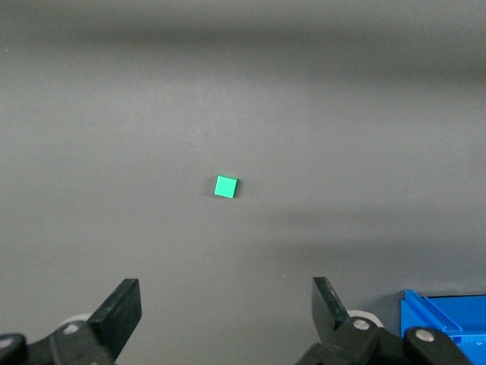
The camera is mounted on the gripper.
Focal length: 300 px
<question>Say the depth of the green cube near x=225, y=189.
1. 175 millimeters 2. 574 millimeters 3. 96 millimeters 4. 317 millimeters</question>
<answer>2. 574 millimeters</answer>
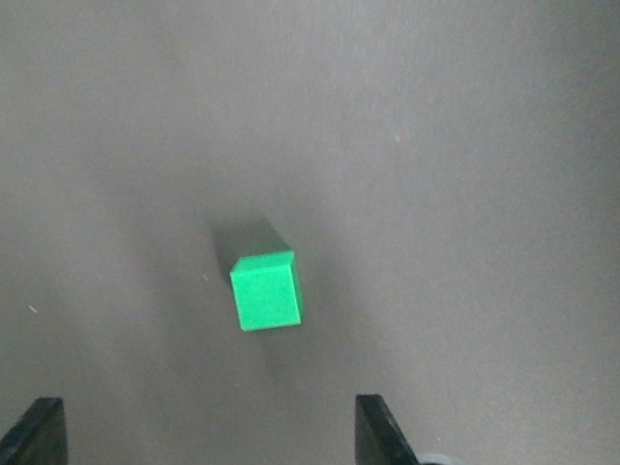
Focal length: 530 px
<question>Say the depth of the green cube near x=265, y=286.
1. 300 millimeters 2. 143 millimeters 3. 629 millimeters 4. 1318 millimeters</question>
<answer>1. 300 millimeters</answer>
